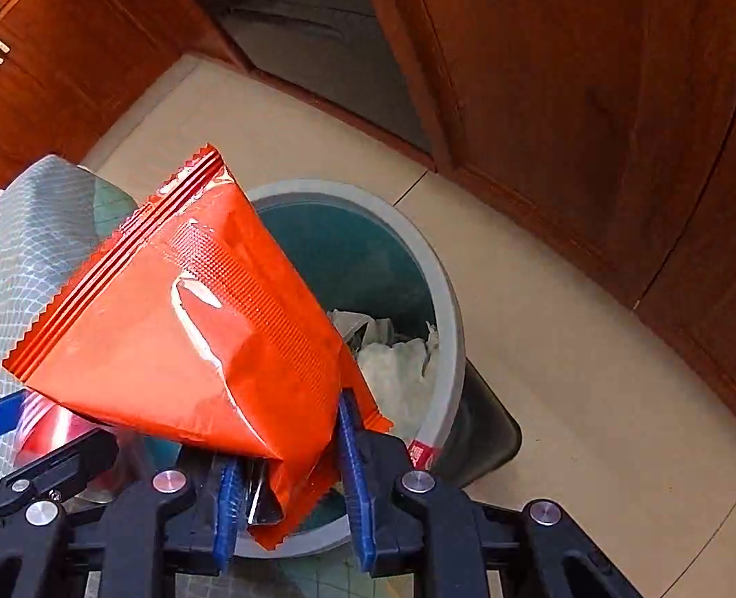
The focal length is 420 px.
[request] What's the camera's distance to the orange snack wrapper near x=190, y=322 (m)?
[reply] 0.09 m
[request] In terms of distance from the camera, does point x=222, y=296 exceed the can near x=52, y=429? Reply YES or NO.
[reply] NO
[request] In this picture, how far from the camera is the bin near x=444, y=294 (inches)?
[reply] 8 in
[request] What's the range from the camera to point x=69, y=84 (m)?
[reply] 0.97 m
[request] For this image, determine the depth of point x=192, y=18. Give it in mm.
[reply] 819 mm
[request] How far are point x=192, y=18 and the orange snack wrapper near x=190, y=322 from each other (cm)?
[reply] 108 cm
